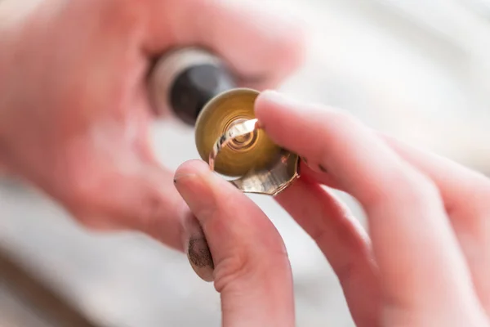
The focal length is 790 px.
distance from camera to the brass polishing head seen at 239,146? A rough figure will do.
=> 0.20 m.
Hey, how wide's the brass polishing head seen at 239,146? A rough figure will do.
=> 0.02 m.
